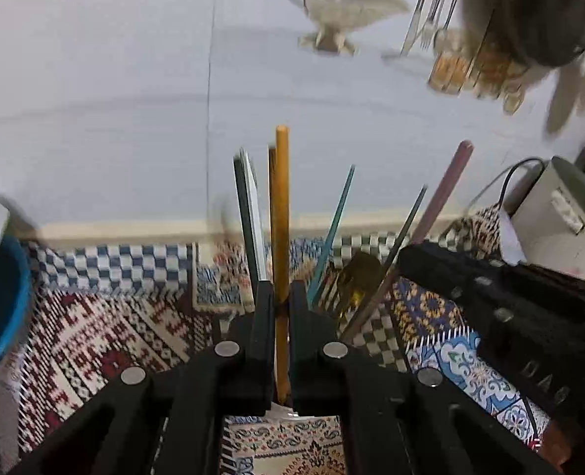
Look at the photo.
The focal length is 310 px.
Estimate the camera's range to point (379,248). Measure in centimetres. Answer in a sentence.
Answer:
From where the picture was taken, point (379,248) is about 41.9 centimetres away.
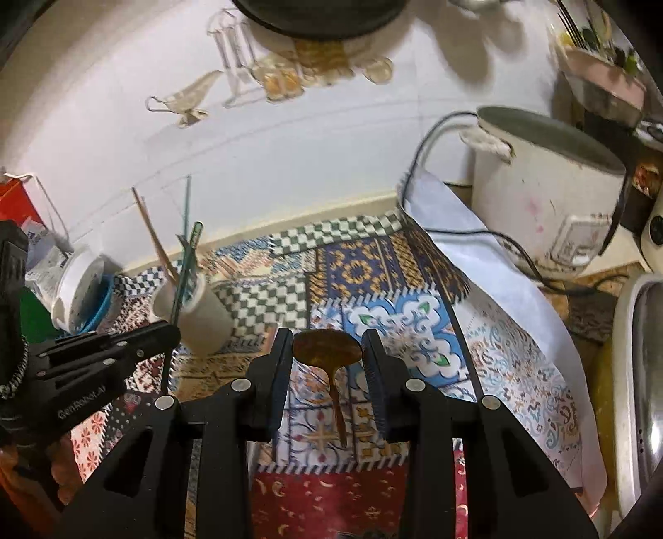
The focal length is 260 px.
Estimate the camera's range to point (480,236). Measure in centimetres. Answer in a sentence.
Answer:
From where the picture was taken, point (480,236) is about 30.2 centimetres away.
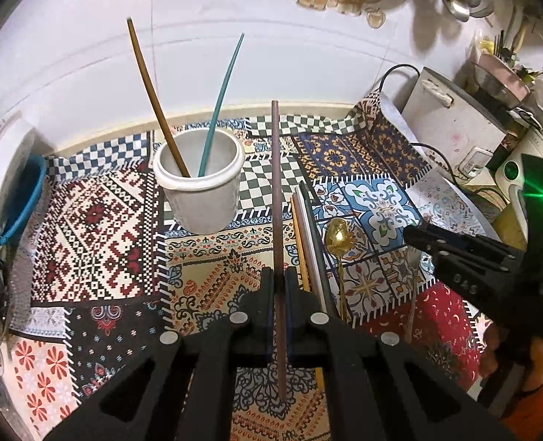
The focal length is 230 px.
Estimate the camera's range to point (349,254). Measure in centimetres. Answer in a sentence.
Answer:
From where the picture was taken, point (349,254) is about 26.8 centimetres away.
